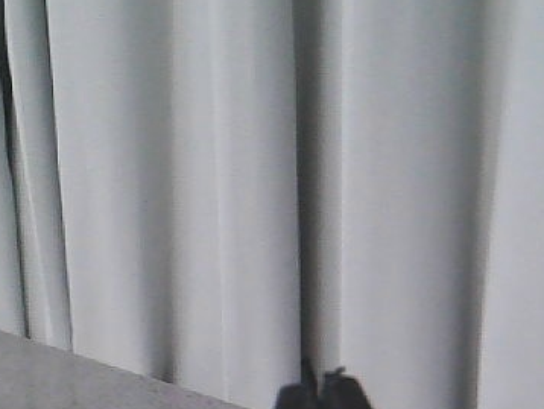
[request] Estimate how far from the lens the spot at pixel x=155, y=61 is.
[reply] 26.8 inches
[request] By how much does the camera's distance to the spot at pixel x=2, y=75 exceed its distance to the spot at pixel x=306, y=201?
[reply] 6.4 inches
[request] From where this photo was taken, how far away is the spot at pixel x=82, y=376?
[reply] 28.3 inches
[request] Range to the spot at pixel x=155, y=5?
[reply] 26.5 inches
